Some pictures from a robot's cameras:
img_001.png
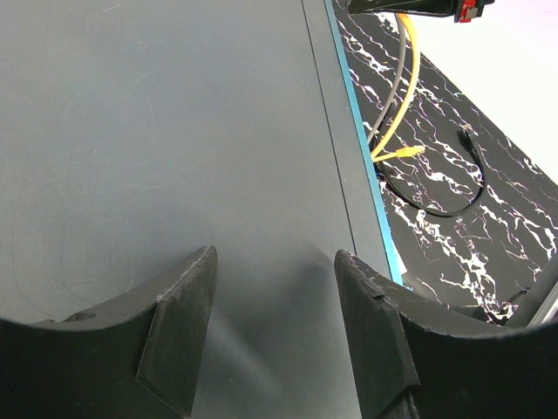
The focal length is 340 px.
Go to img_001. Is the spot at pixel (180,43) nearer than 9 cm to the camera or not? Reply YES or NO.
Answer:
NO
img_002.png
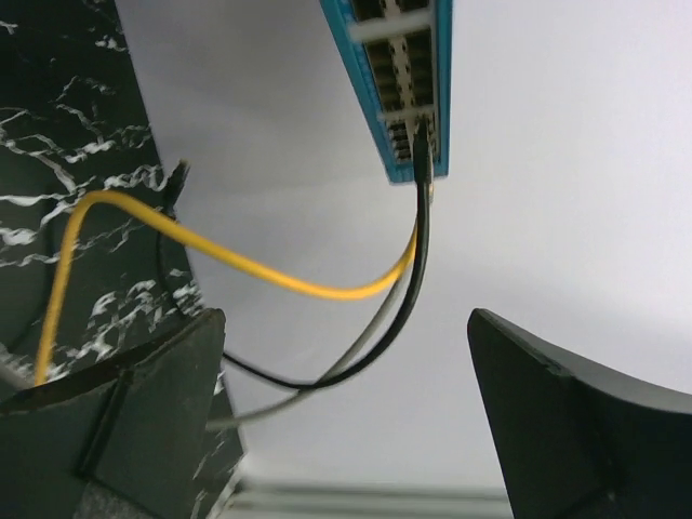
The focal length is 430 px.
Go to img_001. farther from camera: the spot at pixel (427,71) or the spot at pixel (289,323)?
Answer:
The spot at pixel (427,71)
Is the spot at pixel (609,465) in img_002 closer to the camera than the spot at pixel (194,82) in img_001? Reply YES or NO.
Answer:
YES
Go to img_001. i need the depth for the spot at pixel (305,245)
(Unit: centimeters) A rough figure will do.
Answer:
16 cm
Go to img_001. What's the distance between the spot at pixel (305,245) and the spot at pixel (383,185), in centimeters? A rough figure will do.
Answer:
42 cm
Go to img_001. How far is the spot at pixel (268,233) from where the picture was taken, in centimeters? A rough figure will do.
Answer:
16 cm
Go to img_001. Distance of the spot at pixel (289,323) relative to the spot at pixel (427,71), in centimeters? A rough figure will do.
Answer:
64 cm
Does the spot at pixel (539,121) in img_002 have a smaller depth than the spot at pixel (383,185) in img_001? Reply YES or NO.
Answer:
YES
